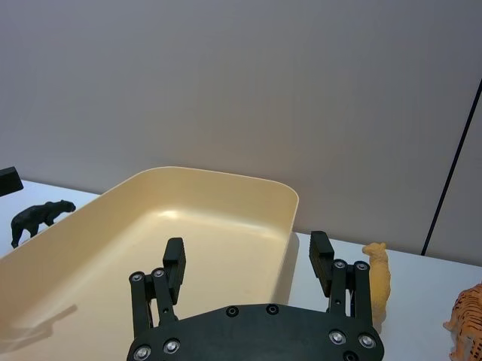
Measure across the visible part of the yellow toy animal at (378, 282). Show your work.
Real size ≈ 7.4 cm
Edges: (373, 243), (384, 316)
Size in the image = √((384 - 373)² + (316 - 243)²) = 74 px
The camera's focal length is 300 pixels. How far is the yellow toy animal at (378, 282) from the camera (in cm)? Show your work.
Depth = focal length × real size / size in the image = 300 × 7.4 / 74 = 30.0 cm
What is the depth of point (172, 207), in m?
0.49
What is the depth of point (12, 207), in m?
0.52
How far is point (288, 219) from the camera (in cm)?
41.4
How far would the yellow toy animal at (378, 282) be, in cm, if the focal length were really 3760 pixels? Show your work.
Depth = focal length × real size / size in the image = 3760 × 7.4 / 74 = 376.0 cm
